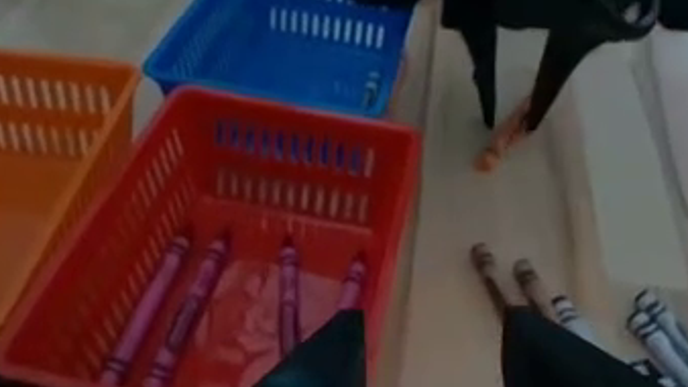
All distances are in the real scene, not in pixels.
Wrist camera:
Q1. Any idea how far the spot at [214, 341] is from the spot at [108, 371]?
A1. about 4.1 cm

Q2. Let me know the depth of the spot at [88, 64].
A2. about 31.0 cm

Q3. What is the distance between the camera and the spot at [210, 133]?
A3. about 30.6 cm

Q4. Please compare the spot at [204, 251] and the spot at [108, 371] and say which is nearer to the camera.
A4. the spot at [108, 371]

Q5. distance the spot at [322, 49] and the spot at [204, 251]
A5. about 18.1 cm

